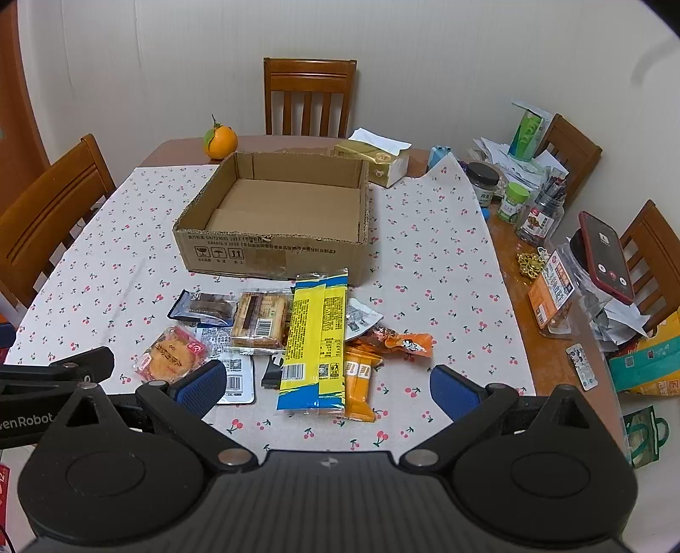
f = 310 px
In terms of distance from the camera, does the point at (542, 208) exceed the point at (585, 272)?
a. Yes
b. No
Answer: a.
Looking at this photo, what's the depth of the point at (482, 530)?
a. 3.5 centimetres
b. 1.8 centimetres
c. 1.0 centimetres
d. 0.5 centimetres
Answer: a.
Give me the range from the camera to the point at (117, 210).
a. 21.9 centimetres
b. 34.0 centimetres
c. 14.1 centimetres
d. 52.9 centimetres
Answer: d.
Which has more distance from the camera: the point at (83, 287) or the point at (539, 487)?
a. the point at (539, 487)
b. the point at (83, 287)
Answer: b.
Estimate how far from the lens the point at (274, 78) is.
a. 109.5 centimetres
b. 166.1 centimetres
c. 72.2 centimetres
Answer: a.
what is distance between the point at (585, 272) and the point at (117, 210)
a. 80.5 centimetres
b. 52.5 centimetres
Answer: a.
